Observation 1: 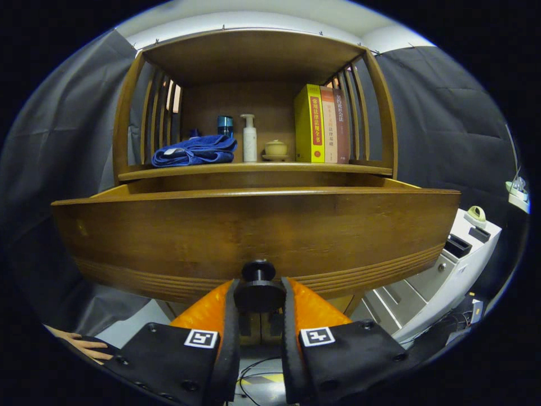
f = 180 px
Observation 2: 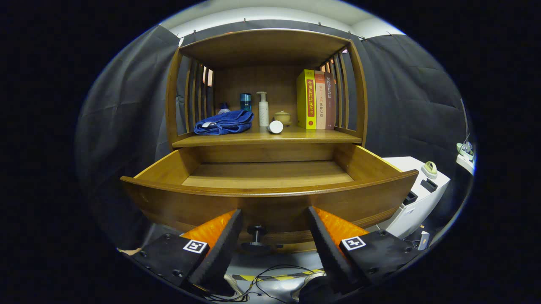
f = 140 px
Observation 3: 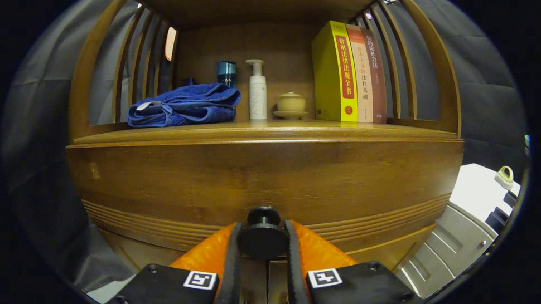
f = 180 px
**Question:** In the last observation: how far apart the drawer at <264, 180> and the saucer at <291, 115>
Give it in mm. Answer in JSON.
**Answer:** {"answer_mm": 322}

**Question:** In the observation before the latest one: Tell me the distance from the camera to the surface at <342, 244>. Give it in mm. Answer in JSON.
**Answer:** {"answer_mm": 64}

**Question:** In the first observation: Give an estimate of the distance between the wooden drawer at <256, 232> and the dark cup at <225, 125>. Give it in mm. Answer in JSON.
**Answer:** {"answer_mm": 529}

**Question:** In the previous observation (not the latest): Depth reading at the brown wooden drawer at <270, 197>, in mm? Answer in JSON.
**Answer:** {"answer_mm": 136}

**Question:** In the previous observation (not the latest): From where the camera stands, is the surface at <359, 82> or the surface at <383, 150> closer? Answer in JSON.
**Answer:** {"answer": "surface at <359, 82>"}

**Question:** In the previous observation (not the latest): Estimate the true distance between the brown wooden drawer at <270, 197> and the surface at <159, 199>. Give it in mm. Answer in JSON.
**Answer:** {"answer_mm": 165}

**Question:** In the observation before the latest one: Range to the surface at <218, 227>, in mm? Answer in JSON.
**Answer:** {"answer_mm": 101}

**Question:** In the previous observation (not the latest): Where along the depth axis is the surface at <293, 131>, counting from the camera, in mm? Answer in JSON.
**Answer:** {"answer_mm": 435}

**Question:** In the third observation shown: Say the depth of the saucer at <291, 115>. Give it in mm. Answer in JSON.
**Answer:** {"answer_mm": 428}

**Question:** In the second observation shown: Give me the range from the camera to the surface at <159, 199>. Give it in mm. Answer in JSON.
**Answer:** {"answer_mm": 140}

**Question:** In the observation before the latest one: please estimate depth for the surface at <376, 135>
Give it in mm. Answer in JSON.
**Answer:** {"answer_mm": 800}

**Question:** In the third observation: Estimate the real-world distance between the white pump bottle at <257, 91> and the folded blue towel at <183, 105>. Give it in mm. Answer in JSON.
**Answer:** {"answer_mm": 255}

